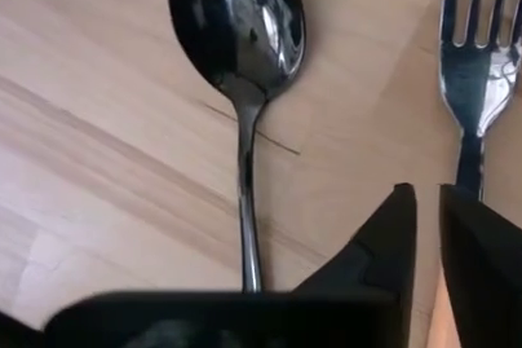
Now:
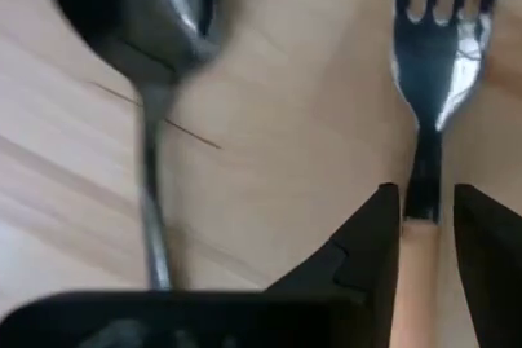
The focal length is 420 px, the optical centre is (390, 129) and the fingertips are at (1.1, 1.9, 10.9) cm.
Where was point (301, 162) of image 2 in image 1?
[366, 166]
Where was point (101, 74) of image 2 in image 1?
[210, 97]
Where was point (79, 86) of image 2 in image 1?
[192, 107]
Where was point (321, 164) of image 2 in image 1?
[382, 167]
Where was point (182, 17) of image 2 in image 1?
[275, 50]
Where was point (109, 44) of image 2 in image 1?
[218, 73]
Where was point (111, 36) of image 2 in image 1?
[221, 67]
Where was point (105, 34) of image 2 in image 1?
[216, 65]
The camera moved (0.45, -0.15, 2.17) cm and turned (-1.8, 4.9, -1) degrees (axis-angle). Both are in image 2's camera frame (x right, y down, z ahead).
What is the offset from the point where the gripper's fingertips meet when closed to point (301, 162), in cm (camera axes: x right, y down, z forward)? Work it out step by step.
Match in image 1: (366, 166)
Lens distortion: small
Corrected for the turn = (366, 166) rotated by (1.8, -4.9, 1) degrees = (329, 152)
Shift in x = 329 - 301 = 28 px
Pixels from centre = 329 - 390 = -61 px
Depth = (focal length · move right - pixels from centre · move ahead) / shift = (420 · 0.45 - (-61) · 2.17) / 28 = (189 - (-132.37)) / 28 = 321.37 / 28 = 11.5 cm
Right of the camera = (x - centre x) · depth / focal length = (301 - 390) · 11.5 / 420 = -2.4 cm
Down from the camera = (y - centre y) · depth / focal length = (162 - 129) · 11.5 / 420 = 0.9 cm
Offset = (right, down, depth) - fingertips = (-2.4, 0.9, 11.5) - (1.1, 1.9, 10.9) = (-3.5, -1.0, 0.6) cm
If I closed now, would that point be between the fingertips? maybe
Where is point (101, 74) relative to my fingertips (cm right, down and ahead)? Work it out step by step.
Match in image 1: (210, 97)
Lens distortion: small
Corrected for the turn = (210, 97) rotated by (1.8, -4.9, 1) degrees = (166, 78)
Shift in x = 166 - 101 = 65 px
Pixels from centre = 166 - 390 = -224 px
Depth = (focal length · move right - pixels from centre · move ahead) / shift = (420 · 0.45 - (-224) · 2.17) / 65 = (189 - (-486.08)) / 65 = 675.08 / 65 = 10.4 cm
Right of the camera = (x - centre x) · depth / focal length = (101 - 390) · 10.4 / 420 = -7.2 cm
Down from the camera = (y - centre y) · depth / focal length = (74 - 129) · 10.4 / 420 = -1.4 cm
Offset = (right, down, depth) - fingertips = (-7.2, -1.4, 10.4) - (1.1, 1.9, 10.9) = (-8.3, -3.3, -0.5) cm
If I closed now, would that point be between the fingertips? no
